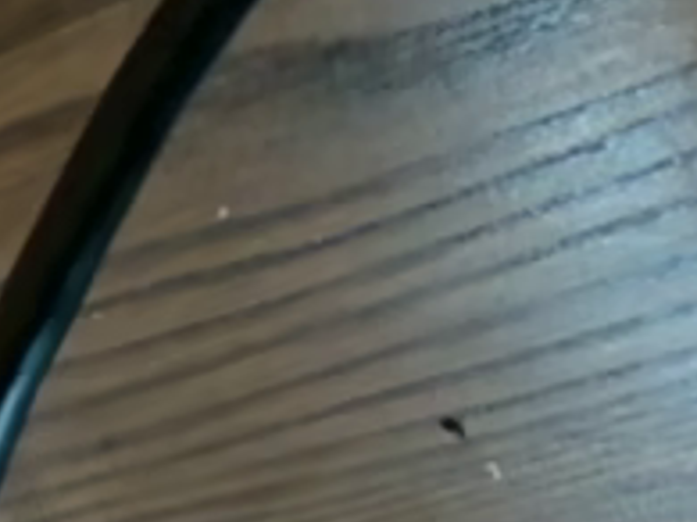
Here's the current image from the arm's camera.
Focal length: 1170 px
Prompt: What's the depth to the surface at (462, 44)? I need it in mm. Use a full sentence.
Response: The surface at (462, 44) is at a depth of 83 mm.

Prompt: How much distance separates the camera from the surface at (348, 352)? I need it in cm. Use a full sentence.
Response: The range from the camera to the surface at (348, 352) is 10.7 cm.

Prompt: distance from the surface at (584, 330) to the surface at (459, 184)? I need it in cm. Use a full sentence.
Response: In the real scene, the surface at (584, 330) and the surface at (459, 184) are separated by 2.1 cm, point to point.

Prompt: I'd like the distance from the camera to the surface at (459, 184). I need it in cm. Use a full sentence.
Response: From the viewpoint of this photo, the surface at (459, 184) is 9.3 cm away.

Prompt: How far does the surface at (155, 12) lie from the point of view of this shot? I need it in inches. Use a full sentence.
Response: The camera is separated from the surface at (155, 12) by 3.0 in.

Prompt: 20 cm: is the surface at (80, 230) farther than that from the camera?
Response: no

